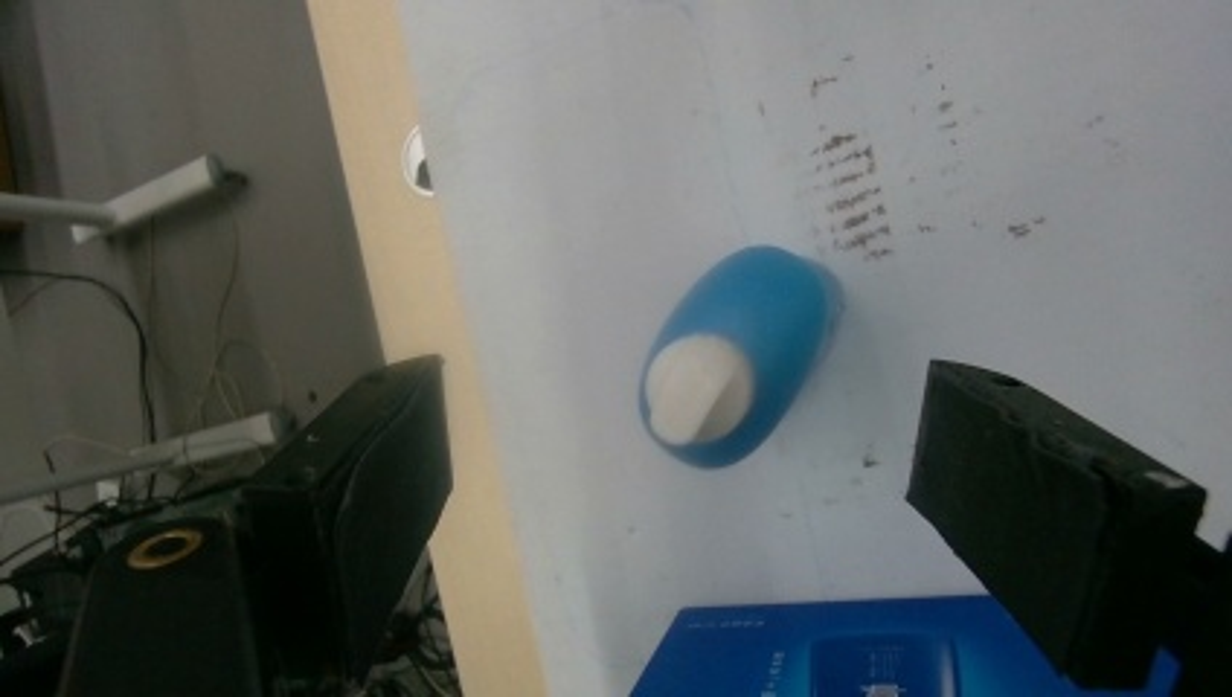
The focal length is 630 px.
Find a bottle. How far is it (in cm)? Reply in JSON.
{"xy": [742, 355], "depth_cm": 20.1}
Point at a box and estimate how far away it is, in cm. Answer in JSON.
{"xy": [815, 654], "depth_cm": 31.9}
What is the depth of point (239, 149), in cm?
139.4
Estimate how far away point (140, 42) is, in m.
1.483
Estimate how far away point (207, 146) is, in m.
1.432
